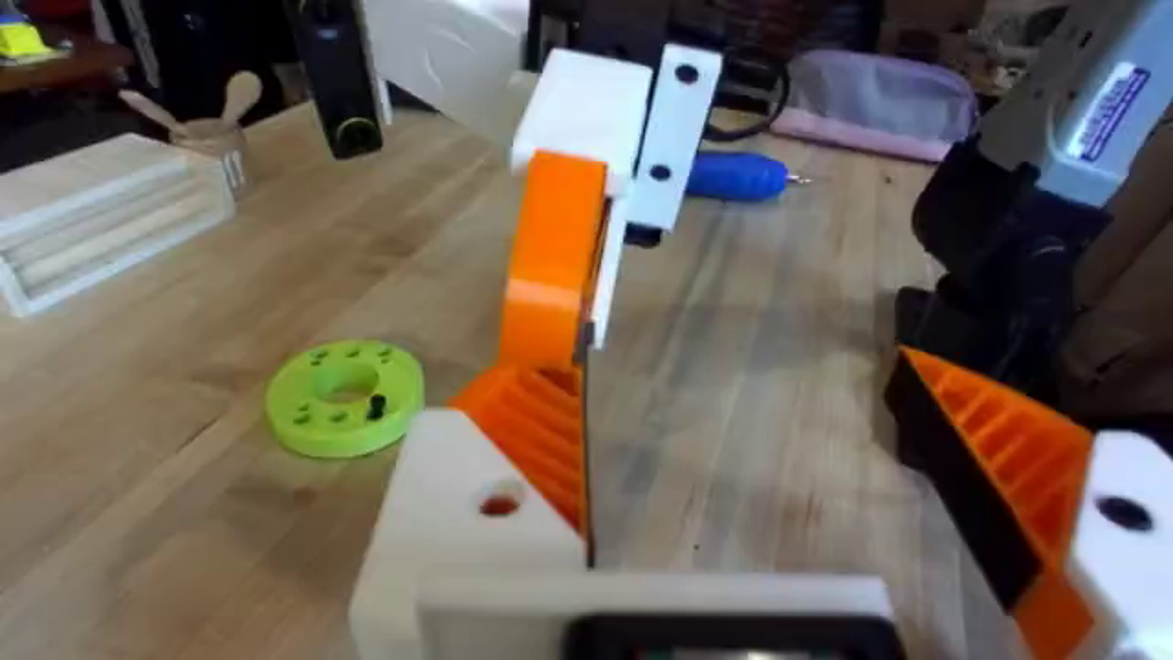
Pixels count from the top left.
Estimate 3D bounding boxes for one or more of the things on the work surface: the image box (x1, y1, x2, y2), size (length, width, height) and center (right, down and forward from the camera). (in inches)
green plastic disc: [266, 339, 423, 458]; [3.4, 3.3, 1.0]; [-5.6, 1.7, 15.6] in

